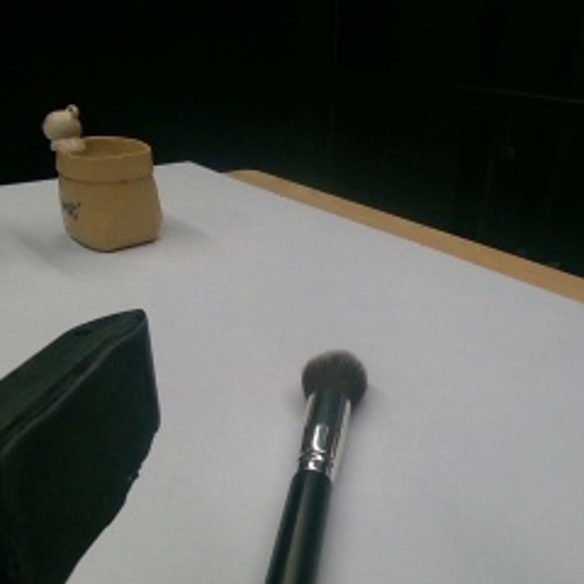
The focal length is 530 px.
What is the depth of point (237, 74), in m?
1.30
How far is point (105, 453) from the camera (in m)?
0.07
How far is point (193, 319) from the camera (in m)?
0.34
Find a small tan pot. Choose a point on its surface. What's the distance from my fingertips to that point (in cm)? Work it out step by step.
Where the fingertips would meet: at (403, 322), depth ~ 11.2 cm
Small tan pot: at (105, 173), depth ~ 40.2 cm
Forward = object depth - fingertip depth = 40.2 - 11.2 = 29.0 cm
Right of the fingertips ~ -20.4 cm
Down from the fingertips ~ -9.6 cm
Distance = sqrt(forward**2 + right**2 + down**2) = sqrt(29.0**2 + (-20.4)**2 + (-9.6)**2) = 36.7 cm
